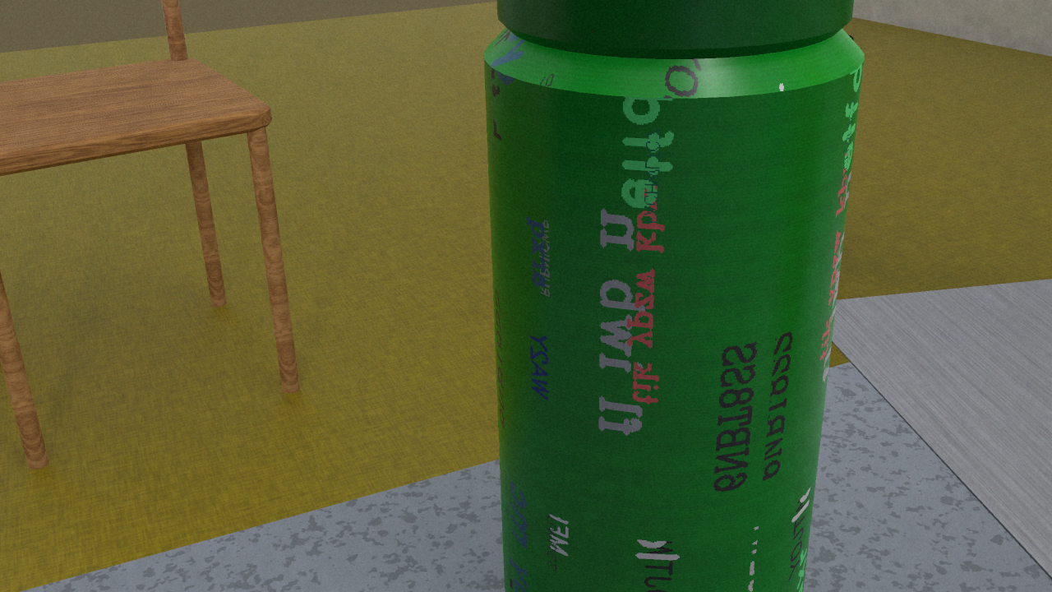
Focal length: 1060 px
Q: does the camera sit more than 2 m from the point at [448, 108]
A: Yes.
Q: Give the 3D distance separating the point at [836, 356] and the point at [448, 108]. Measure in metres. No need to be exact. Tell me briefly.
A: About 1.75 m apart.
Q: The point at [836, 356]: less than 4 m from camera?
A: Yes.
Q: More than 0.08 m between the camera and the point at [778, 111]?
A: Yes.
